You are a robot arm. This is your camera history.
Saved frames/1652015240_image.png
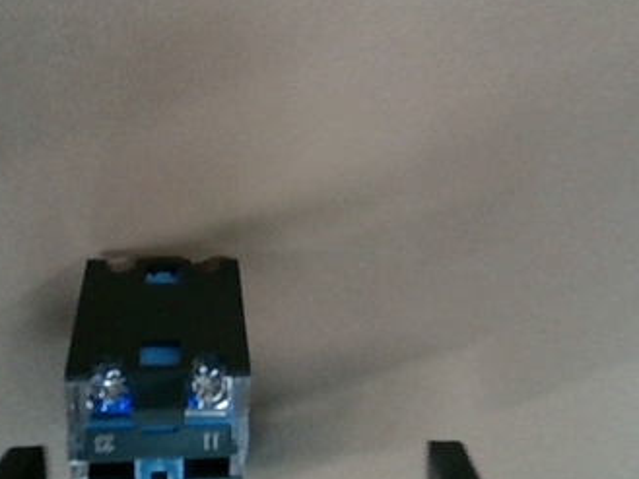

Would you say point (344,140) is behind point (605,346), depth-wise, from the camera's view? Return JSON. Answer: {"value": false}
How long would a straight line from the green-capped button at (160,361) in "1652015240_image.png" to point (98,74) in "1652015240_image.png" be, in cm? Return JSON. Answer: {"value_cm": 4.9}
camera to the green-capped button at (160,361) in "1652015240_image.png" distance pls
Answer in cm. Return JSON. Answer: {"value_cm": 12.2}
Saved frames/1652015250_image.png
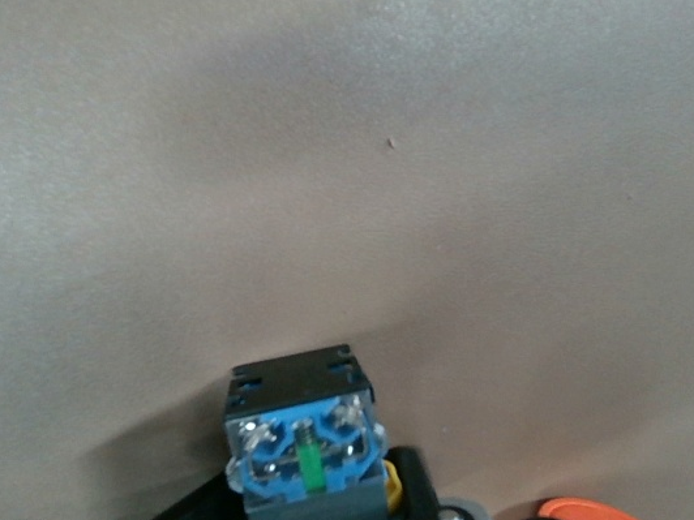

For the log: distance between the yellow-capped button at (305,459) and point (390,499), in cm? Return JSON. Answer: {"value_cm": 2.7}
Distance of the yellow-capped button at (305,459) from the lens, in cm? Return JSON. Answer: {"value_cm": 10.7}
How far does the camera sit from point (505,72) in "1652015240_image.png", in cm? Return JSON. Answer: {"value_cm": 13.6}
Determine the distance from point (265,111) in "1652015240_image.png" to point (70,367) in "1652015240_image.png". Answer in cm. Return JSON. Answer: {"value_cm": 5.4}
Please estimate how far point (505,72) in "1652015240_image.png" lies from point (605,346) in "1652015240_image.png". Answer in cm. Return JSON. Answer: {"value_cm": 7.6}
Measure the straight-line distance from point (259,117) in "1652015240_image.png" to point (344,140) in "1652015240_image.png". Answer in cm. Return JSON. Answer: {"value_cm": 1.7}
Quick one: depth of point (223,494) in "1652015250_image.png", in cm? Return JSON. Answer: {"value_cm": 13.0}
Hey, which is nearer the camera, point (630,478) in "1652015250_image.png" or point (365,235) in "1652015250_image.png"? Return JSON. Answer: {"value": "point (365,235) in \"1652015250_image.png\""}
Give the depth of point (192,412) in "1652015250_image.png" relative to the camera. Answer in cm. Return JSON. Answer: {"value_cm": 13.2}
